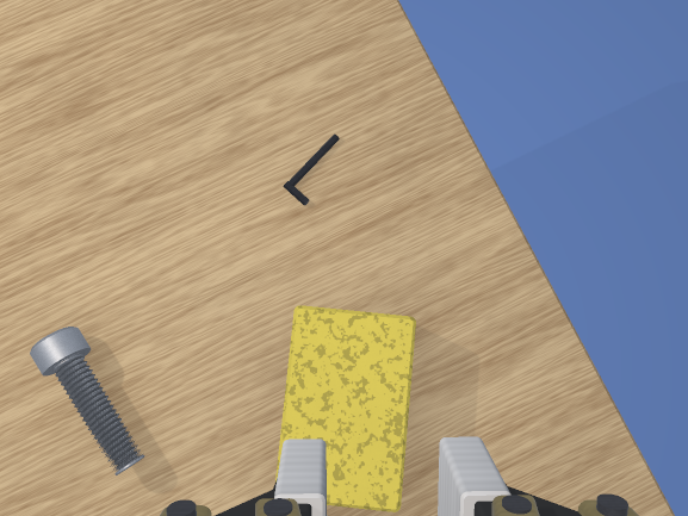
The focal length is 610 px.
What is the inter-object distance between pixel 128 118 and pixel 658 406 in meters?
1.252

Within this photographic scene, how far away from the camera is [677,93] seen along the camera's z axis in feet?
4.518

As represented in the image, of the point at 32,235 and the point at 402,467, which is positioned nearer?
the point at 402,467

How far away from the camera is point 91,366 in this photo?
1.266 feet

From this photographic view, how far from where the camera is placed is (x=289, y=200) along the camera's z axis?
40.2cm

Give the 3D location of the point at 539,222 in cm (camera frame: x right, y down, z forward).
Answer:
(42.7, -7.8, 133.4)

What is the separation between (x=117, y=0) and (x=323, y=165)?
18.6 centimetres

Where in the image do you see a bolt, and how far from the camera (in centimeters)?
[86, 392], 36.2 centimeters

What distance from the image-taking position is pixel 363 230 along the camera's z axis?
0.399m

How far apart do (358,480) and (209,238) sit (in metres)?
0.178

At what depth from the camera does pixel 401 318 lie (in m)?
0.352

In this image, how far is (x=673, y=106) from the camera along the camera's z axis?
4.504 ft

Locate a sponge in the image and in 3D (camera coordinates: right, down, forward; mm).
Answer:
(352,399), at (5, 81, 345)

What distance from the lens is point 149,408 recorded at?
1.254 ft

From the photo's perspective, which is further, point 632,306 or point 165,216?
point 632,306

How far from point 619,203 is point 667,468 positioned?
0.567m

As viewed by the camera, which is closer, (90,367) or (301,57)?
(90,367)

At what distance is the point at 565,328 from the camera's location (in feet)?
1.281

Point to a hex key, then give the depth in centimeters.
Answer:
(307, 168), 40.1 centimeters

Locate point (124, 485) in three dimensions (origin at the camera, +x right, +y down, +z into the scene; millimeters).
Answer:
(-137, 142, 375)
